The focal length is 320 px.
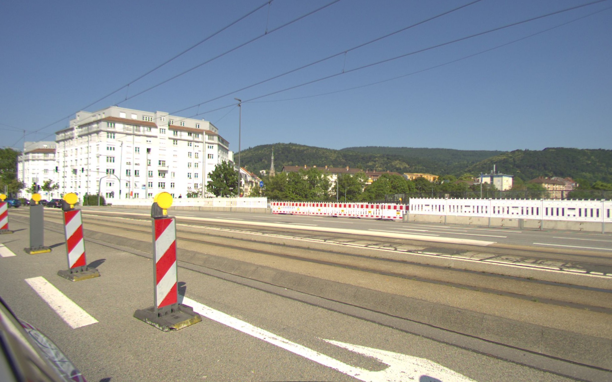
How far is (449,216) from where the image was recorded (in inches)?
698

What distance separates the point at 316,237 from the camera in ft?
30.9

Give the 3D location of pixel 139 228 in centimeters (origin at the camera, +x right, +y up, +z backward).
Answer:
(-632, -147, -1245)

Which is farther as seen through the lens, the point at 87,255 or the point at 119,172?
the point at 119,172

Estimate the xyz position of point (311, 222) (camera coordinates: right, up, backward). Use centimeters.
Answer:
(63, -187, -1872)

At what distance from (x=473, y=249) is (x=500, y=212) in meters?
10.6

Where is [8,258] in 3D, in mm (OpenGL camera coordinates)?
(-6752, -1545, -7323)

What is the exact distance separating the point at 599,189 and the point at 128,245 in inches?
1022

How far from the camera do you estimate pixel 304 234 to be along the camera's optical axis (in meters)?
10.6

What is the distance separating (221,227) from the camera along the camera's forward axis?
1303cm

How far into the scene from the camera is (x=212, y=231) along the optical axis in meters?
11.1

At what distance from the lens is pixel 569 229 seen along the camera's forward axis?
1440 centimetres

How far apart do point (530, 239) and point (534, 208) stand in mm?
5532

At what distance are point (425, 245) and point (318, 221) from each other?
11698 mm

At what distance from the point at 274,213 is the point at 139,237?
714 inches

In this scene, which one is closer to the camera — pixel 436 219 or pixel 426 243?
pixel 426 243

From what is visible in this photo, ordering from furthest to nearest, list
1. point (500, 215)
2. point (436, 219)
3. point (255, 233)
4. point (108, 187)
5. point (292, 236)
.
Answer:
point (108, 187)
point (436, 219)
point (500, 215)
point (255, 233)
point (292, 236)

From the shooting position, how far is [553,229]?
48.3 feet

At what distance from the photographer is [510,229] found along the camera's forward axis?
50.4 ft

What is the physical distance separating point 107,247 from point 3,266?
2.29 m

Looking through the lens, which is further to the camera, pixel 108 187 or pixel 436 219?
pixel 108 187

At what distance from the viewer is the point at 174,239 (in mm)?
9063

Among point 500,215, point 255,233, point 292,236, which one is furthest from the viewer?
point 500,215
